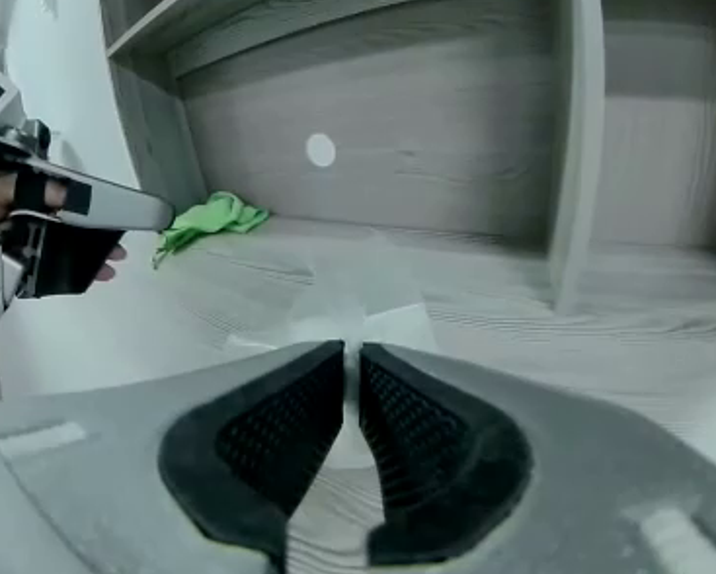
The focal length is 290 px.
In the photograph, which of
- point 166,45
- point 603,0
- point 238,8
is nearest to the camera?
point 603,0

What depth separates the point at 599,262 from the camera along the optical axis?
260mm

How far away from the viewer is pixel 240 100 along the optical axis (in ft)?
1.26

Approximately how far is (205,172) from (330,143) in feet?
1.04

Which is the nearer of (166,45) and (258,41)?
(258,41)

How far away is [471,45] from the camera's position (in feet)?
0.72

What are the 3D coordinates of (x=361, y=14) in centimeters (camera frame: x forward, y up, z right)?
(23.8, 30.0, 0.4)

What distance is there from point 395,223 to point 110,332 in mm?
382

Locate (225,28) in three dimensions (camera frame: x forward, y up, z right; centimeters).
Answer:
(29.6, 35.9, -20.0)

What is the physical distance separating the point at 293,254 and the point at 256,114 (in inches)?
9.18

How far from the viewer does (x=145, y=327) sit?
297 millimetres

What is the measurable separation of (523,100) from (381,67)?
0.17m

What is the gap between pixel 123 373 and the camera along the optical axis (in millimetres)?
246

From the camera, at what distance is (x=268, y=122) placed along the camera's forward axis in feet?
1.27

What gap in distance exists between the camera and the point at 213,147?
0.47 m

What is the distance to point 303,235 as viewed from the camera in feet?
1.38

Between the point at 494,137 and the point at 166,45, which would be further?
the point at 166,45

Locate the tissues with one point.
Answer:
(348, 297)
